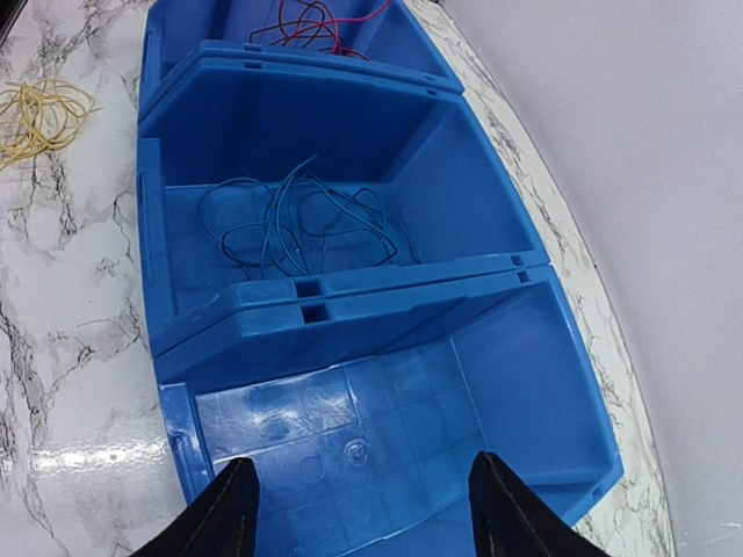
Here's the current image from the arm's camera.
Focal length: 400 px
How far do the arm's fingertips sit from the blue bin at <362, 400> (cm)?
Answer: 17.5 cm
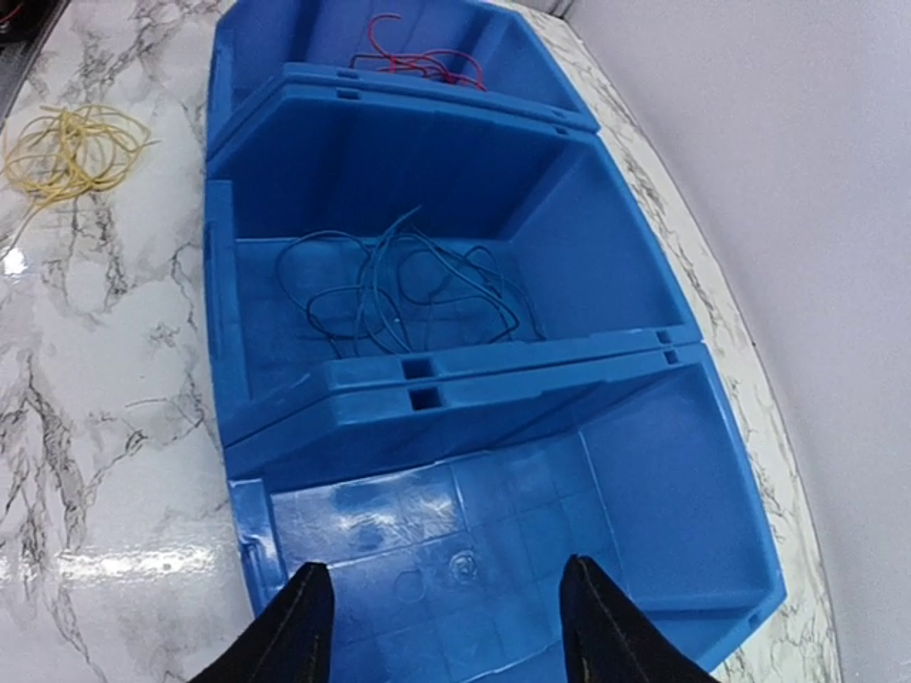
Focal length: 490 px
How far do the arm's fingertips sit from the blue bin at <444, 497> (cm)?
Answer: 17.1 cm
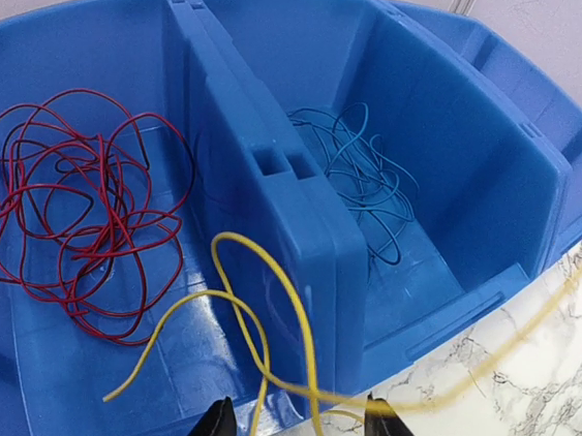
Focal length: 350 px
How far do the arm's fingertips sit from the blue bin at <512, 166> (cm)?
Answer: 16.8 cm
